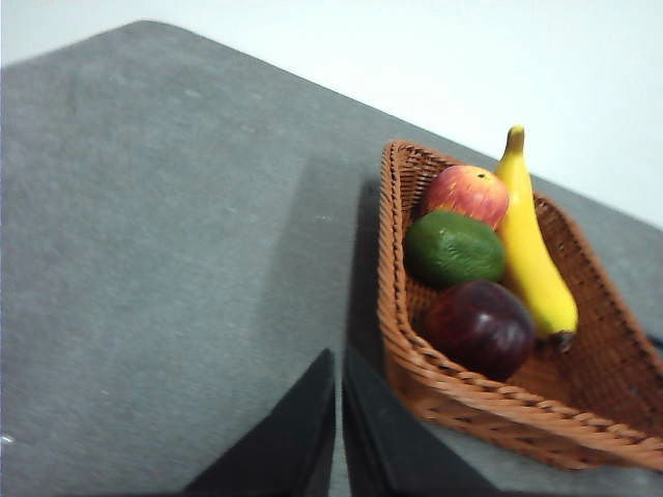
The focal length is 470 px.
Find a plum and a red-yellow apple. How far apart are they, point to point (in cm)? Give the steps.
Plum: pixel (479, 327), depth ~ 26.4 cm
Red-yellow apple: pixel (466, 193), depth ~ 38.0 cm
Difference in the image plane ~ 9.3 cm
Depth difference = 38.0 - 26.4 = 11.6 cm
Distance = sqrt(difference in the image plane**2 + depth difference**2) = sqrt(9.3**2 + 11.6**2) = 14.9 cm
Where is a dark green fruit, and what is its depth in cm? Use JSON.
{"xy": [454, 246], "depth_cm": 33.1}
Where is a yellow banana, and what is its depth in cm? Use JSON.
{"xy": [531, 254], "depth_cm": 37.8}
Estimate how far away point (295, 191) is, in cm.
41.6
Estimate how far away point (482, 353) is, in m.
0.263
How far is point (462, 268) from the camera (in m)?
0.334
